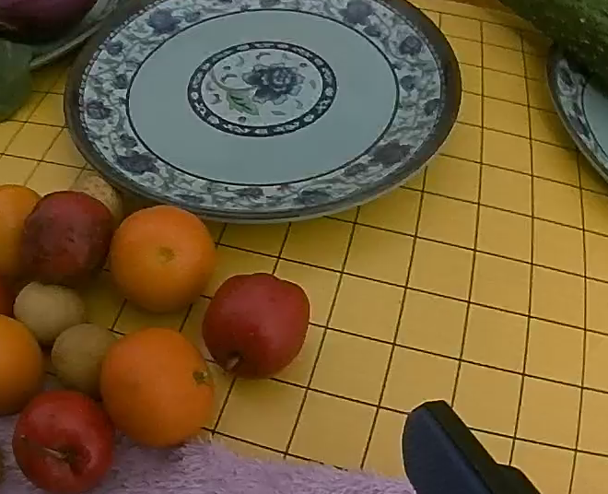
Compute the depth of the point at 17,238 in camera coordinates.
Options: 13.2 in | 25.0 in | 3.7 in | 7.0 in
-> 7.0 in
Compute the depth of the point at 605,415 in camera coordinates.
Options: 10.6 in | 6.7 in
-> 6.7 in
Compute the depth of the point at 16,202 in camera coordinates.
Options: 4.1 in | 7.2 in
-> 7.2 in
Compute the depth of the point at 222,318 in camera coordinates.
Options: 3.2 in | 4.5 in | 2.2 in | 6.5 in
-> 6.5 in
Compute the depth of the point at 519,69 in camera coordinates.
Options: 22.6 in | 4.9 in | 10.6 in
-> 10.6 in
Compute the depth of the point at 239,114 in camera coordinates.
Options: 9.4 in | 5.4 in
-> 9.4 in
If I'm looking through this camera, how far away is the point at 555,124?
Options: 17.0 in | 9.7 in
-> 9.7 in
